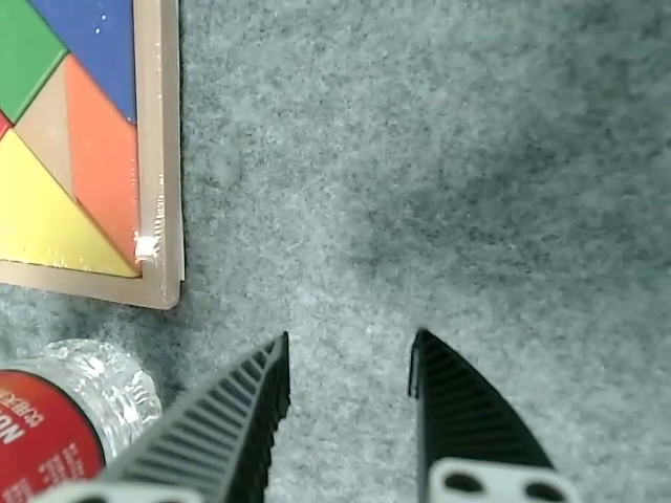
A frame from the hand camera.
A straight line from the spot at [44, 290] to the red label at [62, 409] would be 6.0 cm long.
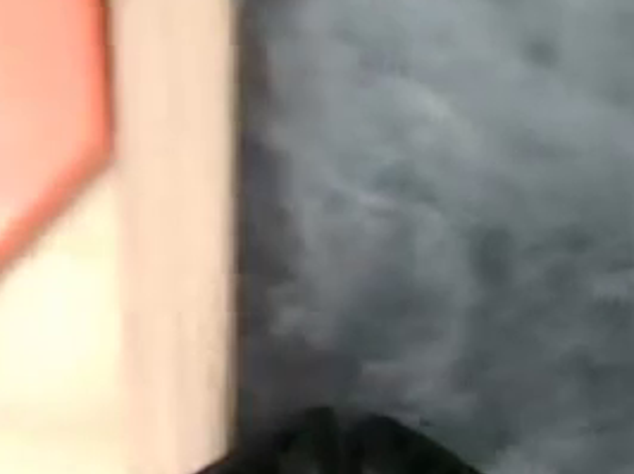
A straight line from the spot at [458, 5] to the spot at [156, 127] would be 3.3 cm long.
